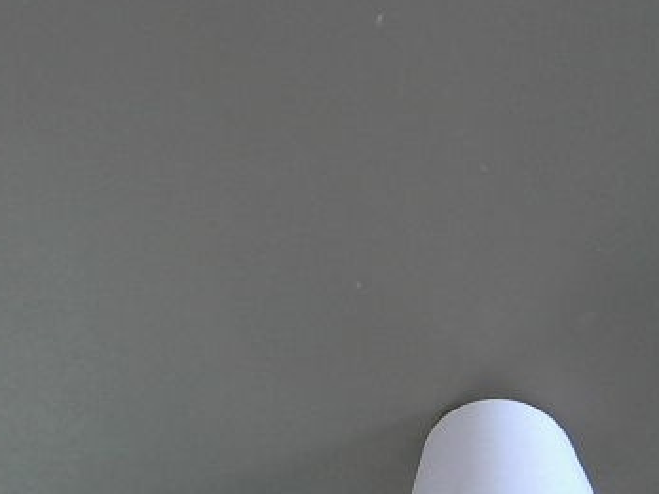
Find the depth of the spot at pixel (517, 122). No need to be exact. 30 cm
For the log: distance between the spot at pixel (439, 21) and the spot at pixel (553, 90)? No need to be exact. 4 cm
What's the camera depth reading for the spot at pixel (342, 320)? No need to be exact. 34 cm
The spot at pixel (439, 21) is how far from the camera? No need to be exact. 29 cm
I need the actual distance from the spot at pixel (342, 320) to the spot at pixel (517, 122), not the on-screen one. No need to be exact. 10 cm
